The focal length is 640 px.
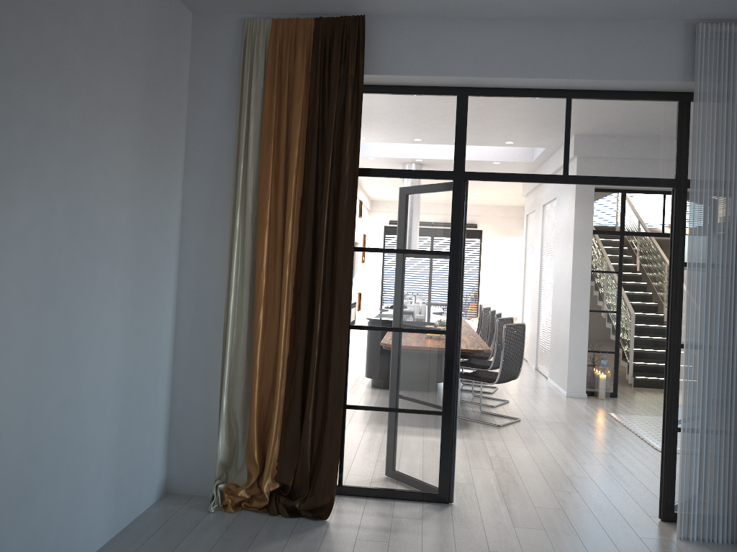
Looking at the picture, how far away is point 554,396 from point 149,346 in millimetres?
5853

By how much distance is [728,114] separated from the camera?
148 inches

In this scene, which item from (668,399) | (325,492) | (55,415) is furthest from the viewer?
(668,399)

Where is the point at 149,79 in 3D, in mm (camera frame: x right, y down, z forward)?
(-1216, -999, 3539)

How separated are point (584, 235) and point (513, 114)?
4448 mm

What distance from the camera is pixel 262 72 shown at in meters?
4.02

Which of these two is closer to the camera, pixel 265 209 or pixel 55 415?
pixel 55 415

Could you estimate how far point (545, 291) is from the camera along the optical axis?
32.9ft

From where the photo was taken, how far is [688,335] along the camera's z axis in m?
3.74

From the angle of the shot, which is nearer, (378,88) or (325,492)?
(325,492)

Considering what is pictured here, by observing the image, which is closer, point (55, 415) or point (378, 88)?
point (55, 415)

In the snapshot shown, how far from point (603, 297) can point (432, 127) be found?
508 centimetres

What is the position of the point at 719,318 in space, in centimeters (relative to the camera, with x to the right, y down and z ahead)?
(205, 34, 373)

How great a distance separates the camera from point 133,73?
132 inches

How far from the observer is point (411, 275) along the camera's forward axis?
164 inches

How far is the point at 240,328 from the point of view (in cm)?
396

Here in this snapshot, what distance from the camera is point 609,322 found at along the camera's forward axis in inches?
326

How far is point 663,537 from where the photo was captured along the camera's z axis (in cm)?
372

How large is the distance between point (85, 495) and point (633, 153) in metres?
3.68

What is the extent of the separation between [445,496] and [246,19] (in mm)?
3311

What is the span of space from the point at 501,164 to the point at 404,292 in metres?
1.04

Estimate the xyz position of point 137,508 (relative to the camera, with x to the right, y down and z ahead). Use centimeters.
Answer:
(-132, 143, 365)

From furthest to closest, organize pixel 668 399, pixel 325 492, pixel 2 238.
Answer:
1. pixel 668 399
2. pixel 325 492
3. pixel 2 238
